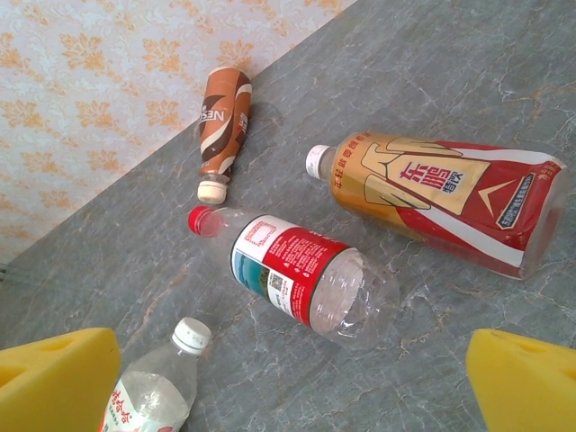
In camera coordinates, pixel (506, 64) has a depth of 29.1 centimeters.
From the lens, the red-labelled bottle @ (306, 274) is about 24.3 centimeters away.
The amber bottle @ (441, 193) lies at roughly 21.0 centimeters from the camera.
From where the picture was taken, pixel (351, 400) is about 25.1 centimeters away.
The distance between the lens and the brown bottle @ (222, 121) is 40.6 centimeters.
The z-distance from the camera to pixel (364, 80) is 37.4 centimeters.
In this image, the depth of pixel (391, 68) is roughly 35.9 centimeters.
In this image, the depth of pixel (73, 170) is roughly 58.5 centimeters.
